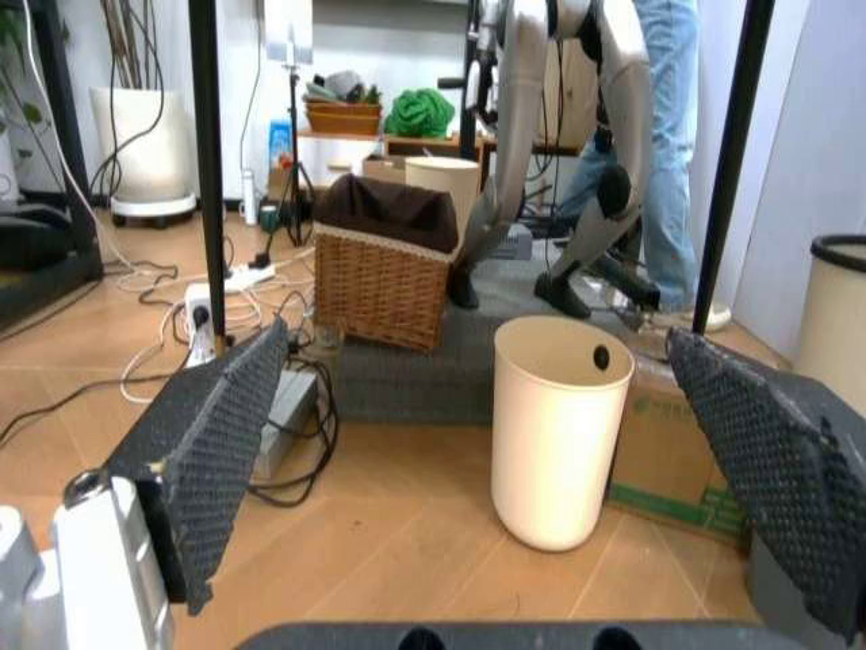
### Grasp planning: width of the cream plastic bucket @ (555, 425) in centimetres? Format: JSON
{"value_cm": 19.2}

### The wicker basket @ (380, 285) and the cream plastic bucket @ (555, 425): which is further from the camera? Format: JSON
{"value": "wicker basket"}

### How far does the wicker basket @ (380, 285) extend at its longest in centimetres? Format: JSON
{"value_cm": 29.3}

